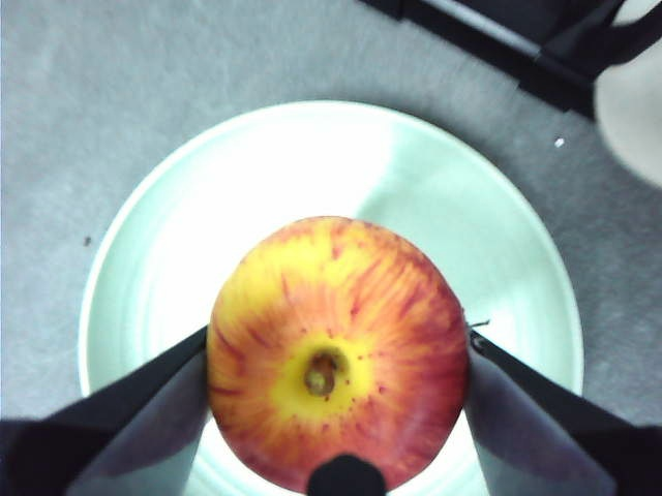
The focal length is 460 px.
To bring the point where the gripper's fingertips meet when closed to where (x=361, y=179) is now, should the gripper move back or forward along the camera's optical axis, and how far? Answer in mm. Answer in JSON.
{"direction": "forward", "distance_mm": 68}

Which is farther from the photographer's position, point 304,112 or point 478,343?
point 304,112

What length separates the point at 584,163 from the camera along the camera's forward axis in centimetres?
19.6

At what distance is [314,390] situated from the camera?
98mm

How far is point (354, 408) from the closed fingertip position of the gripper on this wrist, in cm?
3.6

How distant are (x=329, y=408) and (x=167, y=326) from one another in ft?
0.440

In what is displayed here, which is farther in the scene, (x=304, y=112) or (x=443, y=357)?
(x=304, y=112)

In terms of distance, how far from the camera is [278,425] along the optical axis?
0.326ft

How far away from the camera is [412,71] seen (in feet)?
0.678

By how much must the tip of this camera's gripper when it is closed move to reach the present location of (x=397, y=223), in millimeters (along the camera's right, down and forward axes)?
(26, -36, 71)

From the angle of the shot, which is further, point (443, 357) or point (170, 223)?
point (170, 223)

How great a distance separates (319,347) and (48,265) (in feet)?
0.621

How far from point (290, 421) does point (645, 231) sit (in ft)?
0.561

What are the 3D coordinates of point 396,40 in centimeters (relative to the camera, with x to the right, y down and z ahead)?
(2.6, -9.2, 20.8)

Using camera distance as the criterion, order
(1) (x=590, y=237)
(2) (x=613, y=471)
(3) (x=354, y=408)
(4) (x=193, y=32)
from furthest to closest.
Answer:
(4) (x=193, y=32) > (1) (x=590, y=237) > (3) (x=354, y=408) > (2) (x=613, y=471)

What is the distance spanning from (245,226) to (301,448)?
12.9 centimetres

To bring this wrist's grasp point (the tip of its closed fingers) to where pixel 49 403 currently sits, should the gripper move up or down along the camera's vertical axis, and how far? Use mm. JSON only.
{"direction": "down", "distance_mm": 50}

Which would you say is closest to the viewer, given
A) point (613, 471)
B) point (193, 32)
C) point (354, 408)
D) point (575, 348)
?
point (613, 471)

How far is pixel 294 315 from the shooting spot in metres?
0.098

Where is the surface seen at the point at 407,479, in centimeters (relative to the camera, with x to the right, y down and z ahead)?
(1.5, 5.1, 10.3)

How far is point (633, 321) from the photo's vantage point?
193 mm

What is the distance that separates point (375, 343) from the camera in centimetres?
9.9

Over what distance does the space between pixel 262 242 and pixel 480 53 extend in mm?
146

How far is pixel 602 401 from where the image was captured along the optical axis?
19.4 cm

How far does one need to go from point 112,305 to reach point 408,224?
0.435 ft

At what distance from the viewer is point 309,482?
0.067 m

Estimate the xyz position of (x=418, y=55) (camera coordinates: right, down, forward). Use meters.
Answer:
(0.035, -0.085, 0.207)
